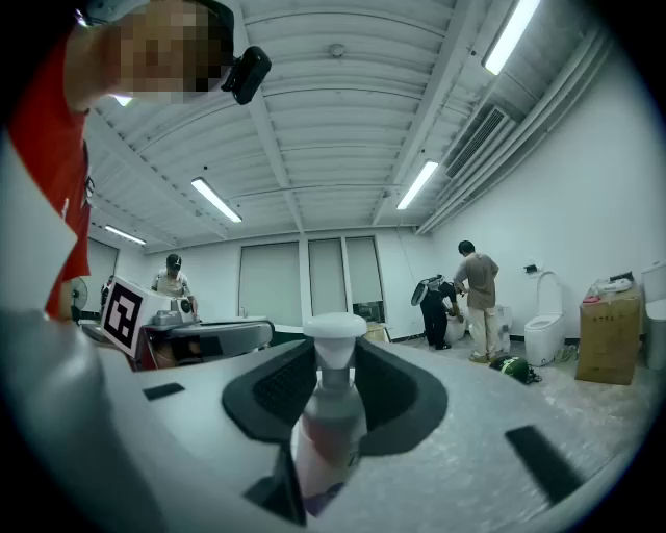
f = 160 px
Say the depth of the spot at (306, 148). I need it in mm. Approximately 1783 millimeters.
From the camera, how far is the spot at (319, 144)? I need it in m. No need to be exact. Approximately 1.74 meters.
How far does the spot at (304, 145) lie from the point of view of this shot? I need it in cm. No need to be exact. Approximately 173 centimeters.
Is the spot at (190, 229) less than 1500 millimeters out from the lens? No.
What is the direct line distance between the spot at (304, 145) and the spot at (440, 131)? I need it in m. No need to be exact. Approximately 1.80 meters.
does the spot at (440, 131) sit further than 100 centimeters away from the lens Yes.
